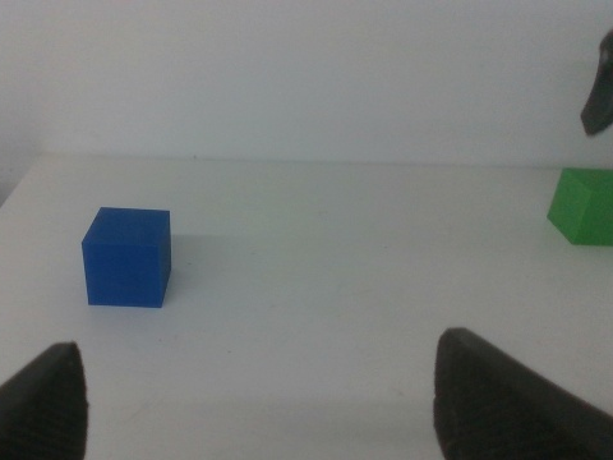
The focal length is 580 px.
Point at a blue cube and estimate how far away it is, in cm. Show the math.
Position in the image: (125, 243)
Edge pixels: (124, 304), (128, 209)
Size in the image = sqrt((128 - 124)**2 + (304 - 209)**2) = 95 px
True size ~ 6.8 cm
Distance from the camera = focal length * true size / size in the image = 580 * 6.8 / 95 = 41.5 cm
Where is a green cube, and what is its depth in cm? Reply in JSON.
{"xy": [599, 199], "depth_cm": 47.7}
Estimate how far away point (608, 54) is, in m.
0.37
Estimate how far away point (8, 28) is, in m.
0.58
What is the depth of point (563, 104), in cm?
61.7
